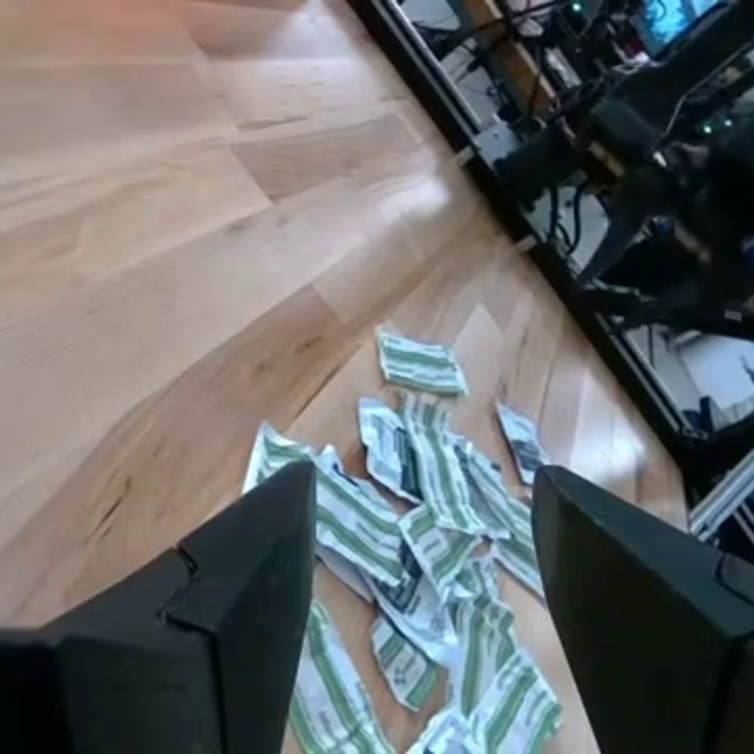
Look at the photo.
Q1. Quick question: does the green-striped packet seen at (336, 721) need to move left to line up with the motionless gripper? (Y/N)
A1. N

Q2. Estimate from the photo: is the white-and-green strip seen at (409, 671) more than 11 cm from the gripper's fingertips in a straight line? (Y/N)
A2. Y

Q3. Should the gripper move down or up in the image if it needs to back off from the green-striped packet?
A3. up

